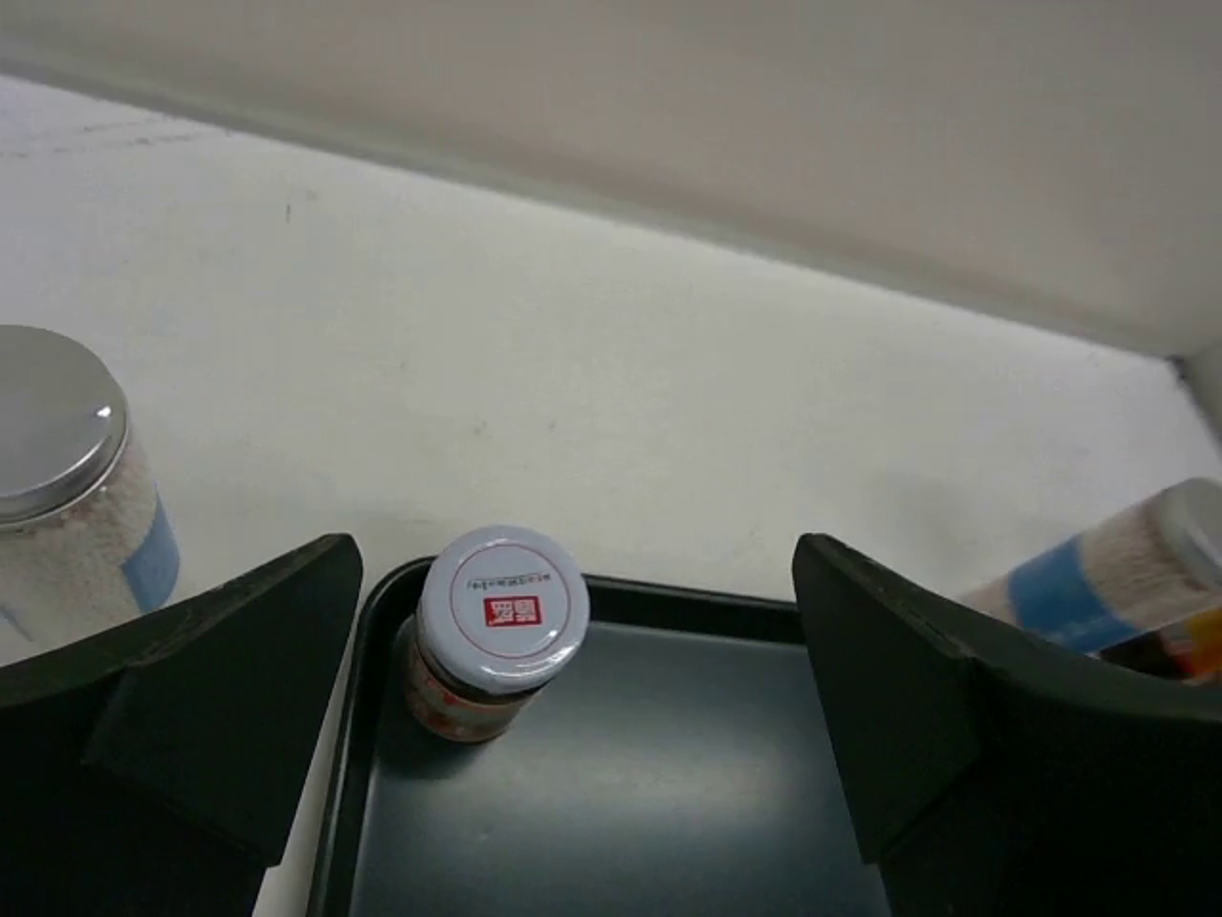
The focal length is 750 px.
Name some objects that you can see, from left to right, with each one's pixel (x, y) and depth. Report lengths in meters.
1. jar with silver lid: [88, 547]; 0.220 m
2. jar with white lid: [503, 610]; 0.268 m
3. black tray: [682, 761]; 0.359 m
4. jar with silver lid: [1156, 564]; 0.353 m

